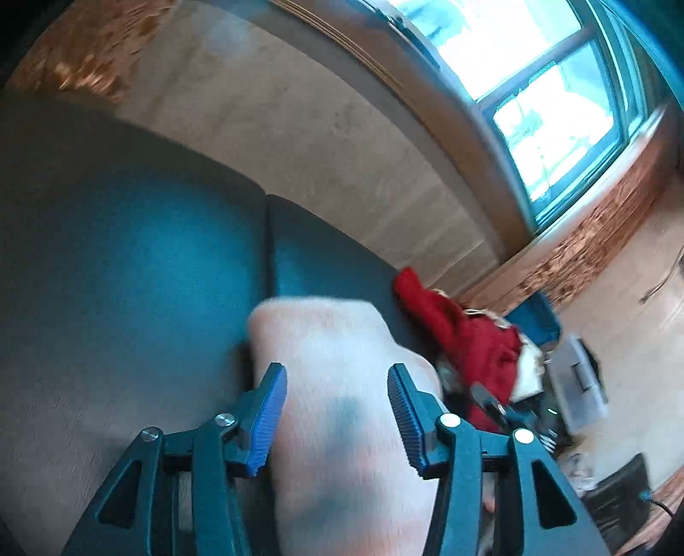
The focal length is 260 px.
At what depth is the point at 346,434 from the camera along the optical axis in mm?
146

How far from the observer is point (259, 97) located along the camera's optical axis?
0.438 m

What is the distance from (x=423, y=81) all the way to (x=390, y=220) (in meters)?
0.431

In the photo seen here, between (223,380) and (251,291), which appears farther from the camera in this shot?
(251,291)

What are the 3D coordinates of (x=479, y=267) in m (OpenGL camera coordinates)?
(0.603, 0.121, -1.016)

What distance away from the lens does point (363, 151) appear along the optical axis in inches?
23.23

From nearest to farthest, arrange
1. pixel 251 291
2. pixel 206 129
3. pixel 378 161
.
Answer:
pixel 251 291 → pixel 206 129 → pixel 378 161

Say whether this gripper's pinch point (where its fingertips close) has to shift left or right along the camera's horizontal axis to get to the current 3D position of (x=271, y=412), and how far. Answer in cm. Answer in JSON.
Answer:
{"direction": "left", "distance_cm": 2.6}

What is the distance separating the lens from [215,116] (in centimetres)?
44.2

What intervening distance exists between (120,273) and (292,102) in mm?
514

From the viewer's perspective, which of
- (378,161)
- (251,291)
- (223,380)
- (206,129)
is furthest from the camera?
(378,161)

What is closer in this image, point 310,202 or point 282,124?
point 282,124

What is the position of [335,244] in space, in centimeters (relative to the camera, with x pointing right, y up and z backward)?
(-0.6, 9.3, -47.5)

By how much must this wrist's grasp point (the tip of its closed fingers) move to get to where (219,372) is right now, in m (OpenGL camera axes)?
(-0.096, -0.027, -0.061)

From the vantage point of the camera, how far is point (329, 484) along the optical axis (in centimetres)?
12.2

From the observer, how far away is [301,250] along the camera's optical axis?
1.251 feet

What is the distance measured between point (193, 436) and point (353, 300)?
1.131ft

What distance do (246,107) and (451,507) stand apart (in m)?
0.659

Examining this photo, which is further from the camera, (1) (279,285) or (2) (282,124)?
(2) (282,124)

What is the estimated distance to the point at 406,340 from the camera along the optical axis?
0.448 m

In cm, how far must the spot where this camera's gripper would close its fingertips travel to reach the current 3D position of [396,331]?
32.9

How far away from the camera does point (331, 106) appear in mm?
487

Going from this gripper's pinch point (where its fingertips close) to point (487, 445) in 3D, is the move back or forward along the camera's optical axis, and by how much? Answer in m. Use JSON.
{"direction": "back", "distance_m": 0.064}

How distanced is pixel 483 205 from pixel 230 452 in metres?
0.968

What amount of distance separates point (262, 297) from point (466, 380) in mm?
346

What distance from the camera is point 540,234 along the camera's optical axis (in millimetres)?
876

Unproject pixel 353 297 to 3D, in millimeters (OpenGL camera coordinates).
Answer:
(22, -3, -408)
